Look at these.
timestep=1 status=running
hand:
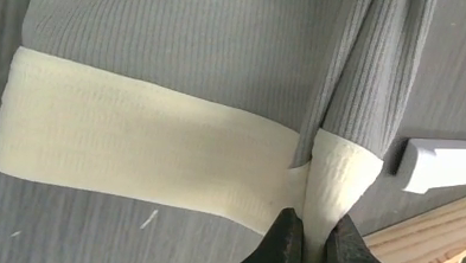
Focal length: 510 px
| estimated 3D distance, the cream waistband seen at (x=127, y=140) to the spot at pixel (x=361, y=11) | 83 millimetres |
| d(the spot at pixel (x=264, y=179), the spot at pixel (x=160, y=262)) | 106 millimetres |
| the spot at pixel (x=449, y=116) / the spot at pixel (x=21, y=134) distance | 284 millimetres |
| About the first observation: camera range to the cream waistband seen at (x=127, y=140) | 166 millimetres |
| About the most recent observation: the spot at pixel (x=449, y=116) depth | 348 millimetres |
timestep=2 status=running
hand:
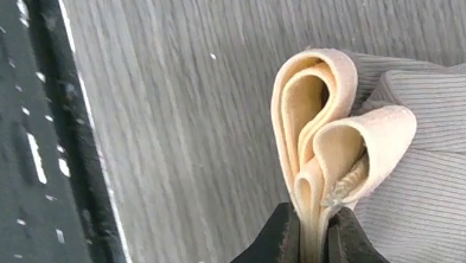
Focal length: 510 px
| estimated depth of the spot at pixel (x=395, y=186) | 176 millimetres |
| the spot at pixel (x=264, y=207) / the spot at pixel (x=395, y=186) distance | 49 millimetres |
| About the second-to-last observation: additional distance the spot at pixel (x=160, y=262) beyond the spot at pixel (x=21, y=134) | 74 millimetres |
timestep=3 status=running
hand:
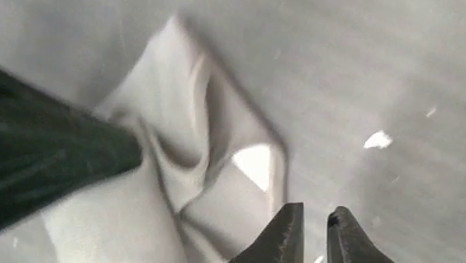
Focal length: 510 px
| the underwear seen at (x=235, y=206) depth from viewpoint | 252 millimetres |
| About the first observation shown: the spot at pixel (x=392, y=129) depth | 126 millimetres |
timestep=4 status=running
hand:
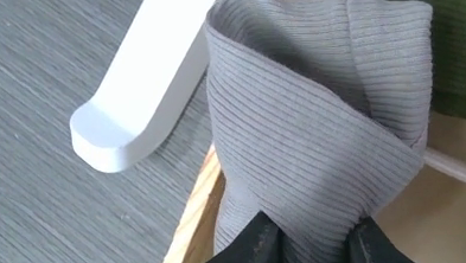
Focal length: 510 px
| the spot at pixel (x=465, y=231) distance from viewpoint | 176 millimetres |
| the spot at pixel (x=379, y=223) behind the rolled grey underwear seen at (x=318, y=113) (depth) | 72 millimetres |
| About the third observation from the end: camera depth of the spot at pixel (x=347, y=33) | 192 millimetres |
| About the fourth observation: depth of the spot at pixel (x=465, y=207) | 176 millimetres |
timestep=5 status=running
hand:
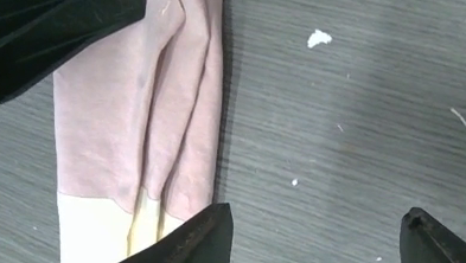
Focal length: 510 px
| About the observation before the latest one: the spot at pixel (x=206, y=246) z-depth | 180 millimetres |
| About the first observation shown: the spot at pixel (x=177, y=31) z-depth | 163 millimetres |
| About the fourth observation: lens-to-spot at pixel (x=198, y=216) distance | 171 millimetres |
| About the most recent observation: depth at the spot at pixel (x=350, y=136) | 209 millimetres |
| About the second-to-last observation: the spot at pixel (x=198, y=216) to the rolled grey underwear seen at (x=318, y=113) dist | 70 millimetres |
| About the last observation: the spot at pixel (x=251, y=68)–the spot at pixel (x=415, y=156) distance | 80 millimetres |
